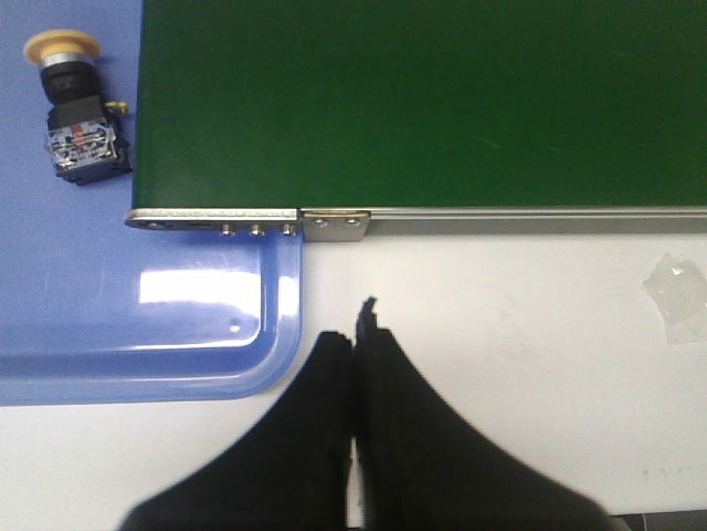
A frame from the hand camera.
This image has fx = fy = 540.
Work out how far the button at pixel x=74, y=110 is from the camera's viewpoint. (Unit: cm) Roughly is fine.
Around 30 centimetres
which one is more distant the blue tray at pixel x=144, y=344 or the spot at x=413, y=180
The blue tray at pixel x=144, y=344
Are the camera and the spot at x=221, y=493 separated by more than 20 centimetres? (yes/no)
No
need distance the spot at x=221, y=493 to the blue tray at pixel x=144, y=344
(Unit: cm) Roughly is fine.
Around 26 centimetres
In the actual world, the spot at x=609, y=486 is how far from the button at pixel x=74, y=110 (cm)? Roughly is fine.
Around 36 centimetres
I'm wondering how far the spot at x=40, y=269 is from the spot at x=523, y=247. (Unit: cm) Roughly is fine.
Around 28 centimetres
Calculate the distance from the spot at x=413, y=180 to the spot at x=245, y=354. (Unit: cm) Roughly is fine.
Around 13 centimetres
